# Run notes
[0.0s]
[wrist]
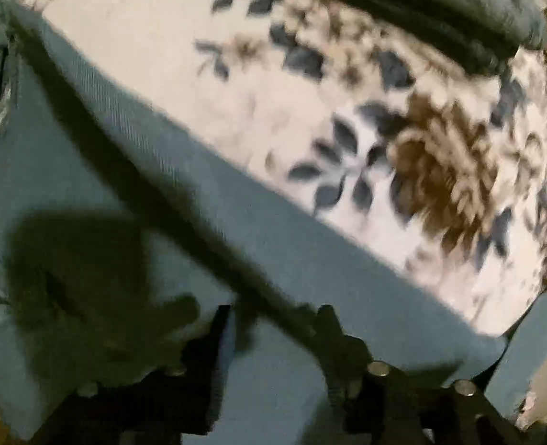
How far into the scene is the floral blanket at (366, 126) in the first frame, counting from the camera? Approximately 214 millimeters.
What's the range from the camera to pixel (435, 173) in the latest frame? Approximately 231 millimeters.
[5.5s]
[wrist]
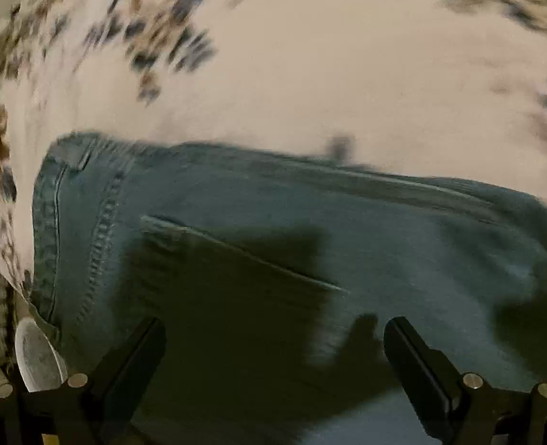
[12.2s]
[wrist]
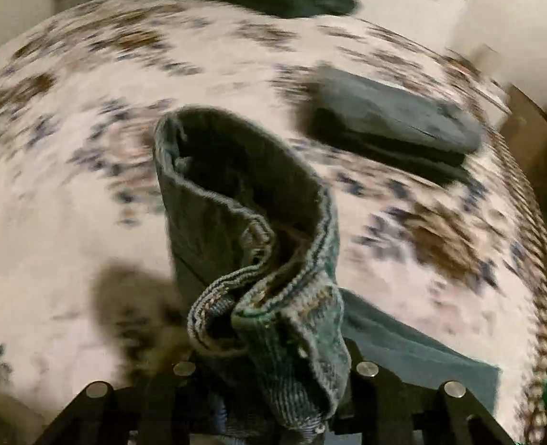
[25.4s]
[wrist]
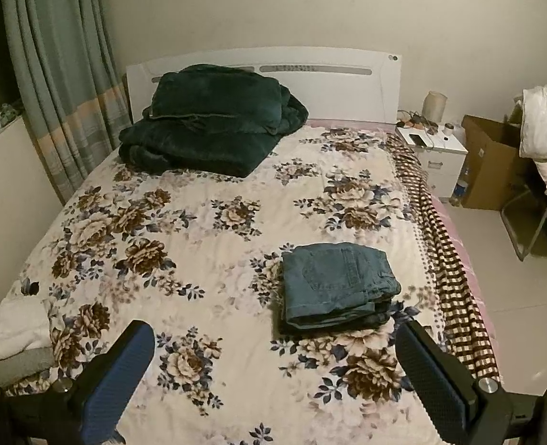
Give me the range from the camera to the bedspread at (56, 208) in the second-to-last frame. Approximately 283 millimeters.
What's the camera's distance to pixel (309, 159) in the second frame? Approximately 149 millimeters.
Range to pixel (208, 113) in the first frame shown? Approximately 186 millimeters.
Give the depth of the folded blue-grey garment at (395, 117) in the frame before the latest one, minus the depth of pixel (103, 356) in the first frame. 259 millimeters.
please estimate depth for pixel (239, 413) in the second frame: Approximately 137 millimeters.
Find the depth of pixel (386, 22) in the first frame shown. Approximately 220 millimeters.
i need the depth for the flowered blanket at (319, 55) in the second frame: Approximately 151 millimeters.
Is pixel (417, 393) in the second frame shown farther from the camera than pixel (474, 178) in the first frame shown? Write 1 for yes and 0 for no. 0
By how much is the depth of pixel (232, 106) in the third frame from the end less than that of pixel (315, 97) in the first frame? 40 millimeters.
